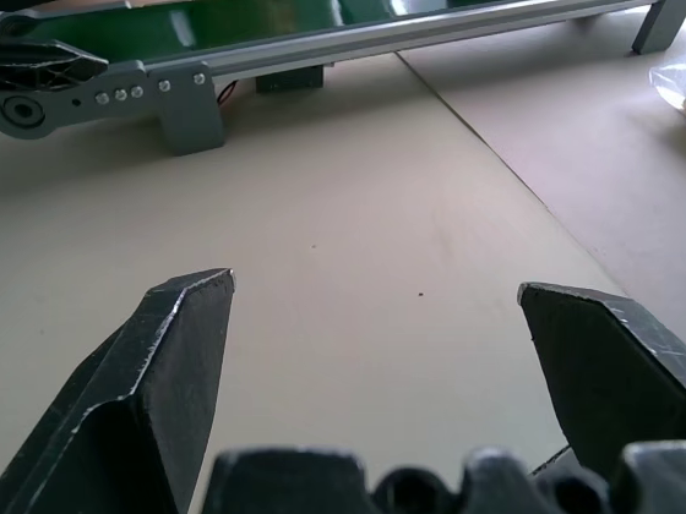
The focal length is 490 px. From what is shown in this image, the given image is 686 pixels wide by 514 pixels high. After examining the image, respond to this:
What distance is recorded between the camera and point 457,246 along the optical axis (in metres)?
0.308

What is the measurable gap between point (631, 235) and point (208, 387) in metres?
0.314

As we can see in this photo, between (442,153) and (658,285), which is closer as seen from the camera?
(658,285)

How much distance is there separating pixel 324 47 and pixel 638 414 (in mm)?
332

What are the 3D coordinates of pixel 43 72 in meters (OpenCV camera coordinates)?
(-0.164, -0.101, 0.267)

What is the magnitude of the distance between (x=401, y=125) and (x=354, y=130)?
3.9 cm

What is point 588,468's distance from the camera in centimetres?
7.7

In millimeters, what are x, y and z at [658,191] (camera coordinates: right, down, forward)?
(224, -47, 343)

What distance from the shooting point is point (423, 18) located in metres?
0.358

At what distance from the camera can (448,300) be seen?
0.279 meters

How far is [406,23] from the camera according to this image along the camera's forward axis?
1.167 feet

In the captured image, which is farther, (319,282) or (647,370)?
(319,282)

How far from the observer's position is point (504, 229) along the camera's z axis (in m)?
0.319

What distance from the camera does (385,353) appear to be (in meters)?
0.255

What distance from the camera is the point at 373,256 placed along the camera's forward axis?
0.302 meters

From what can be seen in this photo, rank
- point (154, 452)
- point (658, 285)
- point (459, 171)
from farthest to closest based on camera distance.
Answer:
point (459, 171), point (658, 285), point (154, 452)

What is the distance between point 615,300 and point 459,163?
0.303 m

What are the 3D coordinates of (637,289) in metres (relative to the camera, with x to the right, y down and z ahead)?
(0.173, 0.019, 0.282)

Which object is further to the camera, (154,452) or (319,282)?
(319,282)

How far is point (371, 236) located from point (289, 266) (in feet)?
0.187

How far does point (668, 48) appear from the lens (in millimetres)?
483

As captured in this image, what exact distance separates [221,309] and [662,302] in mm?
274

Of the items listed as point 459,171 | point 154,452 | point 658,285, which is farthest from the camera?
point 459,171
